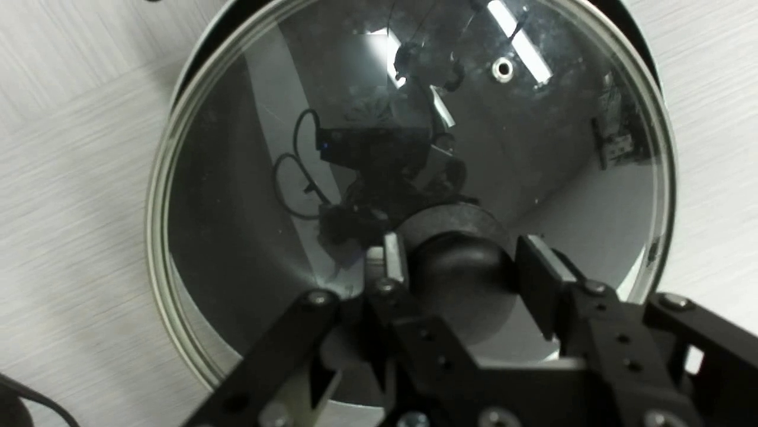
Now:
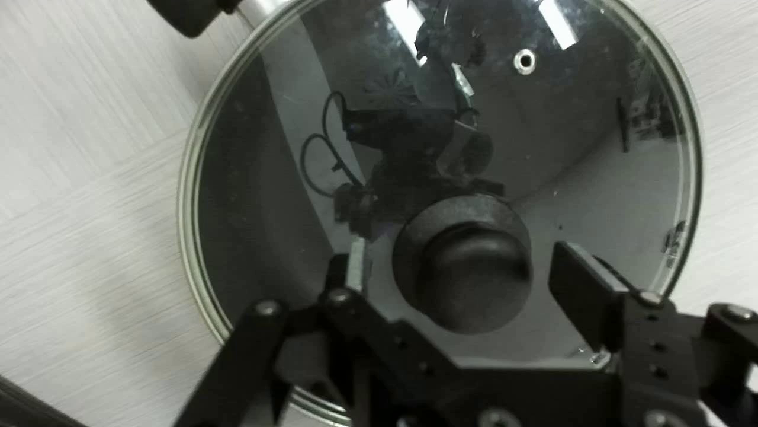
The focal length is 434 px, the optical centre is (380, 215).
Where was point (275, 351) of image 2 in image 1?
on the gripper
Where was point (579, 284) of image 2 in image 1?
on the gripper
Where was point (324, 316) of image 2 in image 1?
on the gripper
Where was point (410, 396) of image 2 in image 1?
on the gripper
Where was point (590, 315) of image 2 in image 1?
on the gripper
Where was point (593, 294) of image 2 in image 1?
on the gripper
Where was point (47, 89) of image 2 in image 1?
out of view
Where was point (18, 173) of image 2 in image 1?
out of view
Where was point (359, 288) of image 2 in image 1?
on the gripper
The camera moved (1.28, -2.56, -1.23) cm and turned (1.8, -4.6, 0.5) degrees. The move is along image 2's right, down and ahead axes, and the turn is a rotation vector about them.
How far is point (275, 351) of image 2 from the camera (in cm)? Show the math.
Match in image 1: it moves with the camera, so can't triangulate
Depth by eye ≈ 9.9 cm
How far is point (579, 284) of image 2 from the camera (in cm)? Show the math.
Match in image 1: it moves with the camera, so can't triangulate
Depth by eye ≈ 14.5 cm
